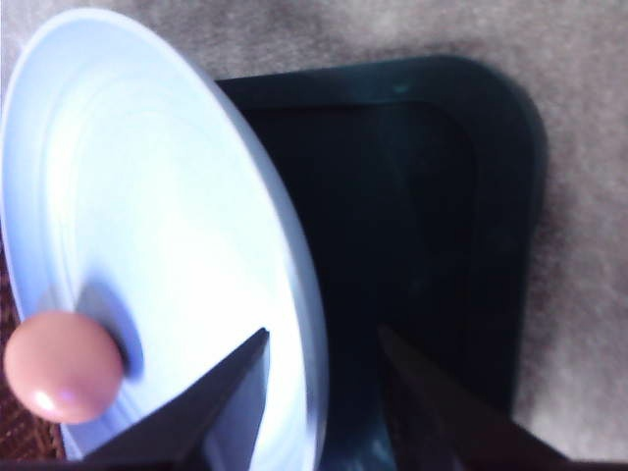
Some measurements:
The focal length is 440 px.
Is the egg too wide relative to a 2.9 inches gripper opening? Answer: No
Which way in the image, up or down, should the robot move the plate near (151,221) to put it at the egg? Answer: down
